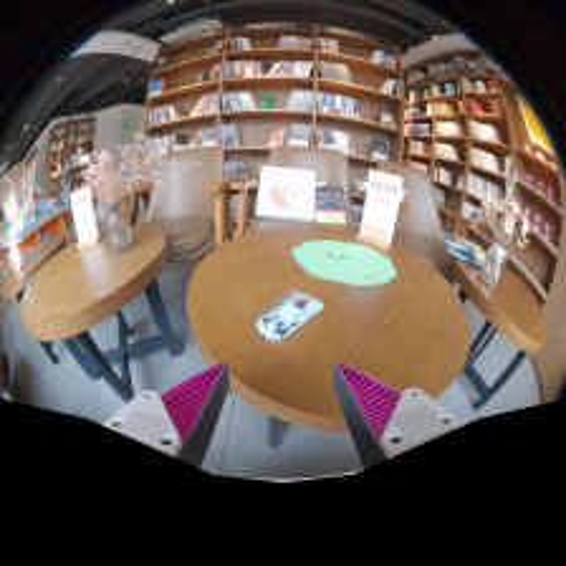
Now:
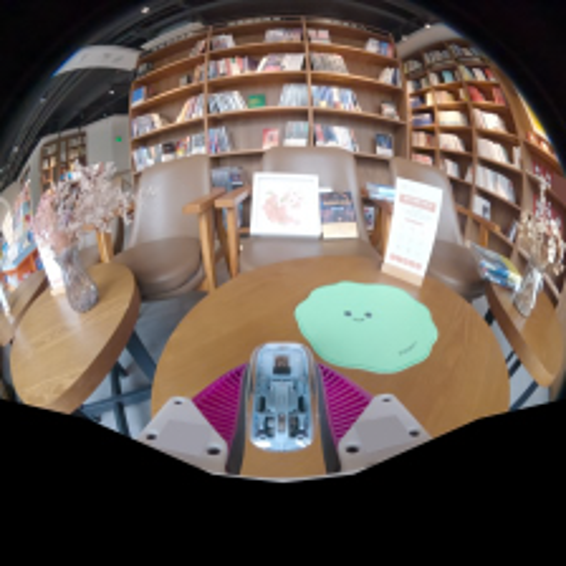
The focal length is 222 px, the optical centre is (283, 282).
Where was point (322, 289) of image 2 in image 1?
[311, 241]
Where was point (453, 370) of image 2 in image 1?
[408, 293]
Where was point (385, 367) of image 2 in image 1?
[353, 282]
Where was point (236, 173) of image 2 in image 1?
[242, 166]
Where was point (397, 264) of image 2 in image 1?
[370, 232]
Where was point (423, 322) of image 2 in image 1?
[385, 266]
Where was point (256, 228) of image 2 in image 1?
[261, 211]
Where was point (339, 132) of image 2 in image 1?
[339, 136]
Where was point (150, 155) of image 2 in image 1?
[163, 144]
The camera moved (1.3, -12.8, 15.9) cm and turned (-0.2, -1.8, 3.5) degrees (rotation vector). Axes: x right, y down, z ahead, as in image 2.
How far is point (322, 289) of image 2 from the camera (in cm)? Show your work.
In image 1: (311, 241)
Lens distortion: small
Corrected for the turn = (311, 241) rotated by (0.2, 1.8, -3.5) degrees = (316, 238)
Shift in y = 238 - 289 = -51 px
Pixels from centre = 238 - 282 = -44 px
Depth = (focal length * move down - pixels from centre * move ahead) / shift = (222 * (-12.8) - (-44) * 15.9) / (-51) = (-2841.6 - (-699.6)) / (-51) = -2142 / (-51) = 42.0 cm
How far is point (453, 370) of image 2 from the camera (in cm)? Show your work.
In image 1: (408, 293)
Lens distortion: too large to triangulate
Depth by eye ≈ 23.9 cm
